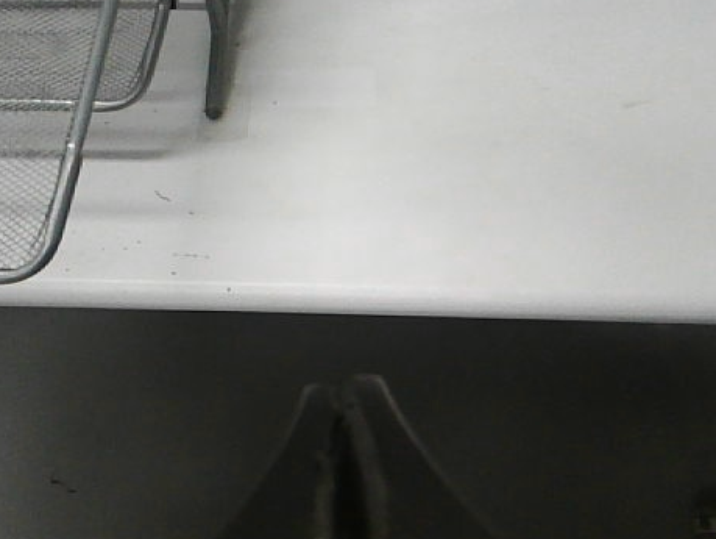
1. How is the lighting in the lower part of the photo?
Dim and shadowy
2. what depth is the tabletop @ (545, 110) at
443 millimetres.
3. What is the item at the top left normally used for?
Holding or organizing things
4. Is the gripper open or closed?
The gripper looks closed, with its fingertips together.
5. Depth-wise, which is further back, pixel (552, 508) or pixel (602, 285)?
Pixel (552, 508).
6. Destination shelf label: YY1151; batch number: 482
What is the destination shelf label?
The destination shelf label is YY1151.
